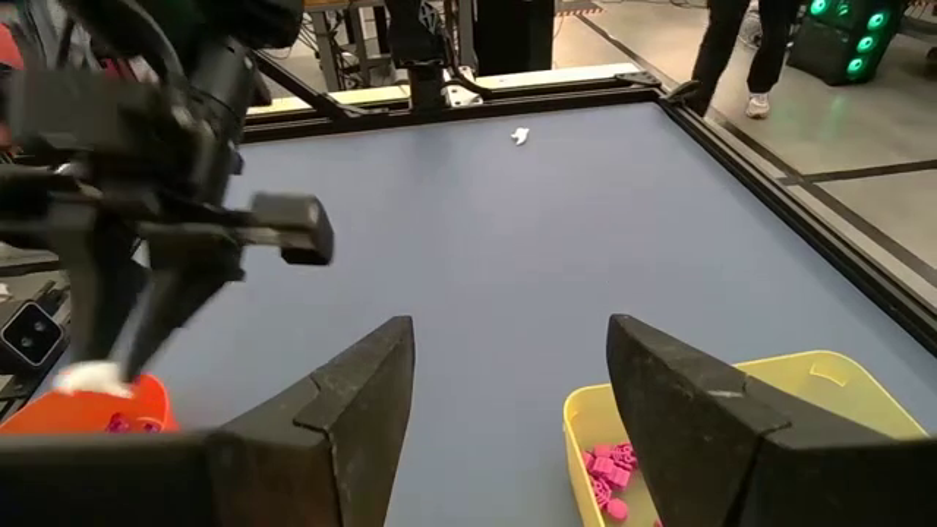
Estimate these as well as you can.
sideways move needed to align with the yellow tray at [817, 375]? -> right: 8.5 inches
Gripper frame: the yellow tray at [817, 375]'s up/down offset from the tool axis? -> down: 4.7 inches
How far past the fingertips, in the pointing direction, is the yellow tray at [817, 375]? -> 6.4 inches
